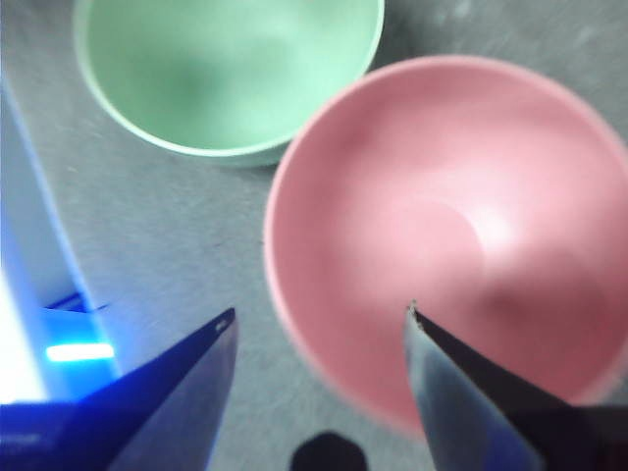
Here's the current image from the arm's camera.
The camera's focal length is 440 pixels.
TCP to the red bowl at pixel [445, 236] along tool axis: 108 millimeters
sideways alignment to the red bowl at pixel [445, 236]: 68 millimeters right
